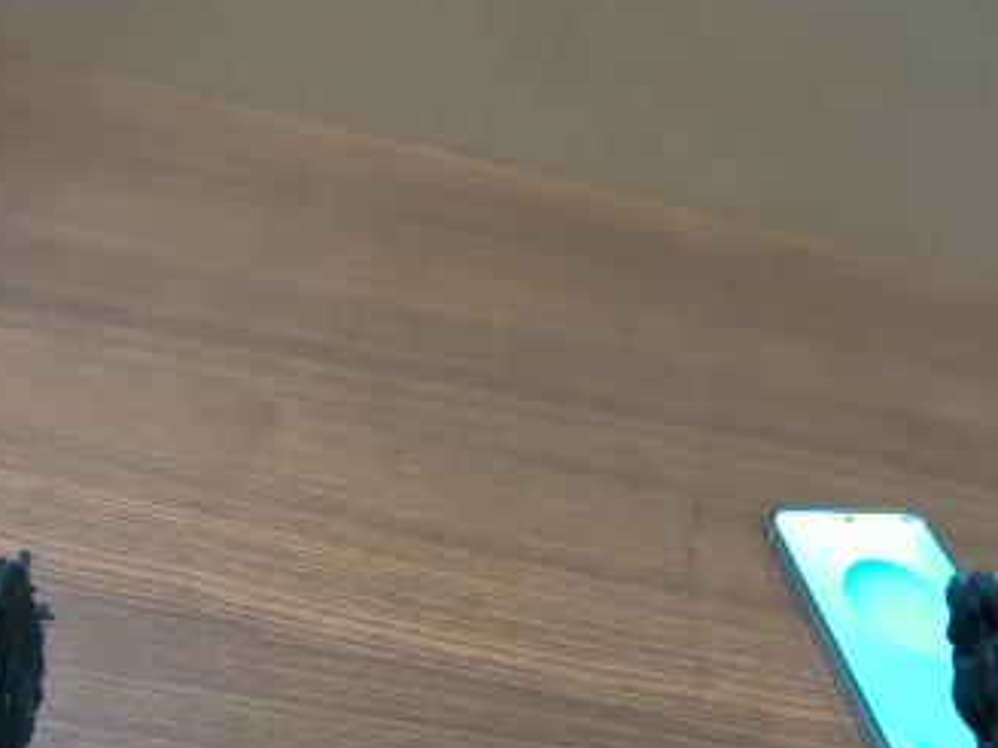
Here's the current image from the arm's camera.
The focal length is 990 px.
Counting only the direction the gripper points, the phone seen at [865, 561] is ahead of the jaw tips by 21.3 cm.
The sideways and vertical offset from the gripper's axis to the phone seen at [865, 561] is 13.0 cm to the right and 18.7 cm down.
